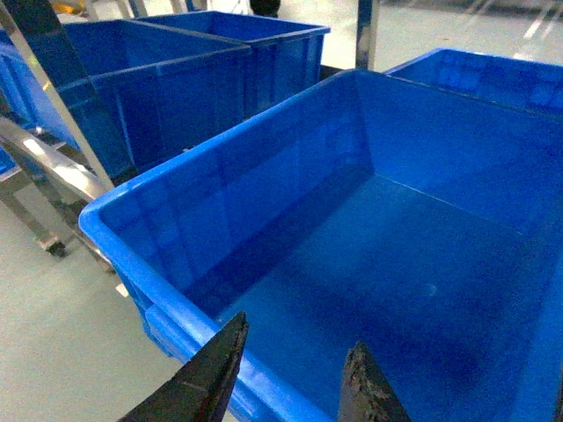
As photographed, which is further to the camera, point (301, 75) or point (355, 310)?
point (301, 75)

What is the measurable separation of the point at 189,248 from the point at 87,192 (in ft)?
1.037

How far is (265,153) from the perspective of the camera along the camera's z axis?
1.482 feet

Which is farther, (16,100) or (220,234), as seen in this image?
(16,100)

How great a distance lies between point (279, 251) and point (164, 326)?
0.841ft

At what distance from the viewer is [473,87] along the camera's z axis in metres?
0.620

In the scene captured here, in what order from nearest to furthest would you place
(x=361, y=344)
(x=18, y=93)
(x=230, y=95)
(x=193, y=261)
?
(x=361, y=344)
(x=193, y=261)
(x=230, y=95)
(x=18, y=93)

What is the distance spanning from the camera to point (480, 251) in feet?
1.485

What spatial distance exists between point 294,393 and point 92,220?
202mm

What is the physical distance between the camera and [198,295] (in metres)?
0.392

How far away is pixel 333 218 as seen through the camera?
51.9cm

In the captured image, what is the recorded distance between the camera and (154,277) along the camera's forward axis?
0.221m

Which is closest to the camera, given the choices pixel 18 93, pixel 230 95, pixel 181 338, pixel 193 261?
pixel 181 338

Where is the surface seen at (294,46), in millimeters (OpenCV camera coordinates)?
(11, -274, 554)

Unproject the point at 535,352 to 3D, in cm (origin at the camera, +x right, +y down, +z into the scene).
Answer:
(14.4, 7.7, 20.4)

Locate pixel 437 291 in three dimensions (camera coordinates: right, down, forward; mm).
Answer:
(185, 89, 434)

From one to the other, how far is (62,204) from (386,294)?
1012mm

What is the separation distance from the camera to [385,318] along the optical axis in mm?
385

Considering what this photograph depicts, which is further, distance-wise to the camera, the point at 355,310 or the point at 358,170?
the point at 358,170

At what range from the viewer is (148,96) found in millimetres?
557

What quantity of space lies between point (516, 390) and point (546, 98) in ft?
1.823

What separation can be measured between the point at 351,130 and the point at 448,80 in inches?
7.79

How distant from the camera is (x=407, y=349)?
0.364 meters
